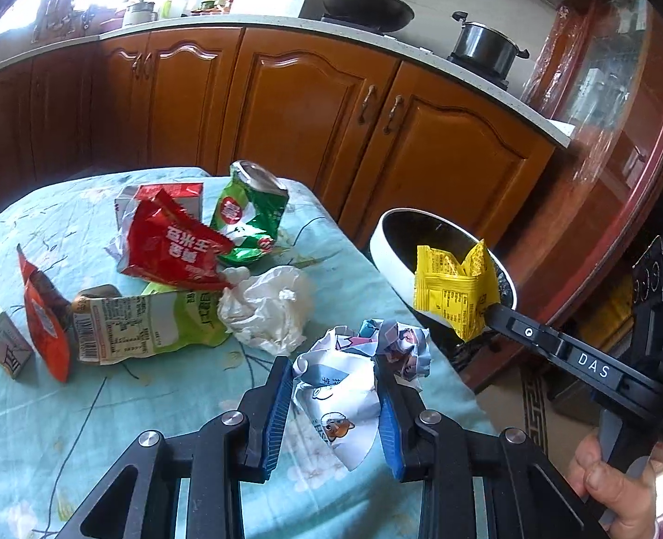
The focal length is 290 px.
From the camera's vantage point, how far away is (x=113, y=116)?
86.2 cm

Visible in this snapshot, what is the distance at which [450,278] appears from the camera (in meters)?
0.183

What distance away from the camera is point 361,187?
2.581 feet

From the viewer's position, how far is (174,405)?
145mm

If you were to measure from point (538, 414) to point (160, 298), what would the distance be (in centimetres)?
122.2

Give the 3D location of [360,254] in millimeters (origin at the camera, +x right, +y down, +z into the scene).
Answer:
(31, -16, 307)

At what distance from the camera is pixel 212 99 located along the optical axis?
744 mm

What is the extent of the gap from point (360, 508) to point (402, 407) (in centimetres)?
10.3

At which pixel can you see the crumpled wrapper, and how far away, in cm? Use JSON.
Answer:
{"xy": [350, 391], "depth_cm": 10.9}

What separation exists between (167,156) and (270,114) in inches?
19.22

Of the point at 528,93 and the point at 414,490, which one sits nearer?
the point at 414,490

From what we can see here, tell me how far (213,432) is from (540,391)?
4.249ft

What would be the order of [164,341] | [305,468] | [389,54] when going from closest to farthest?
1. [305,468]
2. [164,341]
3. [389,54]

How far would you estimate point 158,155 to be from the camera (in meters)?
0.924

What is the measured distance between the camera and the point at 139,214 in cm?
14.3

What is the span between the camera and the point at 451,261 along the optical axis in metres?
0.188

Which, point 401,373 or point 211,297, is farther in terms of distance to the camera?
point 211,297

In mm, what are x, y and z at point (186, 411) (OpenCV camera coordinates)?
(-90, 86, 145)
